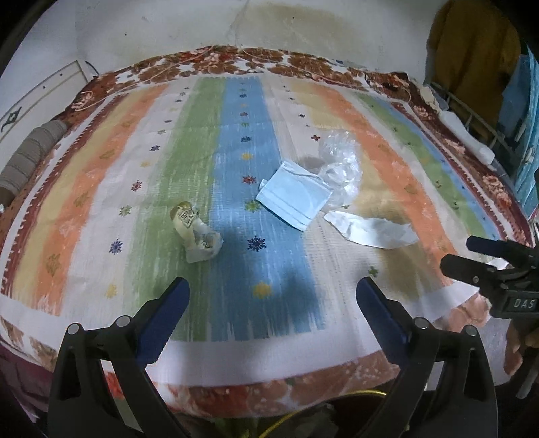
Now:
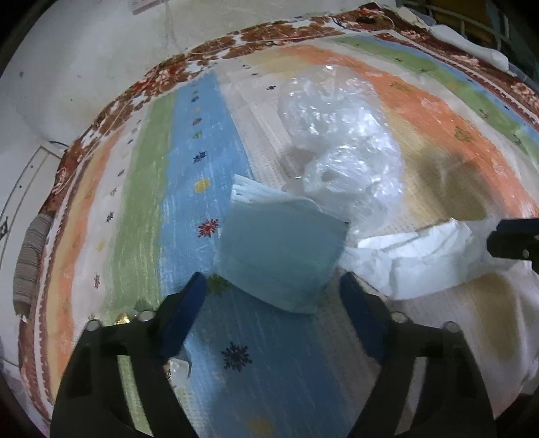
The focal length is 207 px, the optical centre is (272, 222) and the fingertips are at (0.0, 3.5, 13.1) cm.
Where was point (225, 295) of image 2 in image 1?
[256, 213]
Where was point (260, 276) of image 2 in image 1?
[283, 205]
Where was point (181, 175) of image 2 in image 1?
[230, 144]
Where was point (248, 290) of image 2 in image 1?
[274, 211]
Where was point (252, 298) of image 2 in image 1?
[274, 215]
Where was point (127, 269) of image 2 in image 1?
[179, 184]
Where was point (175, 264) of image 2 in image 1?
[224, 190]
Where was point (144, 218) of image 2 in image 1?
[197, 159]
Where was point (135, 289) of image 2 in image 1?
[184, 197]
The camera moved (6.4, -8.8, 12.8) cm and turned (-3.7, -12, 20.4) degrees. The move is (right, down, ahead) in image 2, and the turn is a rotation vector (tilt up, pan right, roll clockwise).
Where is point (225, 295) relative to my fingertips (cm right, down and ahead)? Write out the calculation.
Same point in image 1: (256, 213)
Lens distortion: small
With the camera's turn undone = (256, 213) rotated by (3.7, 12, -20.4) degrees = (294, 198)
Shift in y = 198 - 295 = -97 px
Pixels from centre = 198 - 222 = -24 px
Depth = (focal length · move down - pixels from centre · move ahead) / shift = (207 · (-8.8) - (-24) · 12.8) / (-97) = (-1821.6 - (-307.2)) / (-97) = -1514.4 / (-97) = 15.6 cm
Right of the camera ≈ -3.8 cm
Down from the camera ≈ 5.9 cm
Offset = (right, down, depth) - fingertips = (-3.8, 5.9, 15.6) - (0.0, 3.5, 13.1) = (-3.8, 2.4, 2.5) cm
If I closed now, would that point be between the fingertips? no
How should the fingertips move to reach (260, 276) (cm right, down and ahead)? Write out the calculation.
Same point in image 1: (283, 205)
Lens distortion: small
With the camera's turn undone = (283, 205) rotated by (3.7, 12, -20.4) degrees = (318, 180)
Shift in y = 180 - 276 = -96 px
Pixels from centre = 180 - 222 = -42 px
Depth = (focal length · move down - pixels from centre · move ahead) / shift = (207 · (-8.8) - (-42) · 12.8) / (-96) = (-1821.6 - (-537.6)) / (-96) = -1284 / (-96) = 13.4 cm
Right of the camera = (x - centre x) · depth / focal length = (260 - 272) · 13.4 / 207 = -0.8 cm
Down from the camera = (y - centre y) · depth / focal length = (276 - 222) · 13.4 / 207 = 3.5 cm
Offset = (right, down, depth) - fingertips = (-0.8, 3.5, 13.4) - (0.0, 3.5, 13.1) = (-0.8, 0.0, 0.3) cm
If I closed now, would that point be between the fingertips? yes
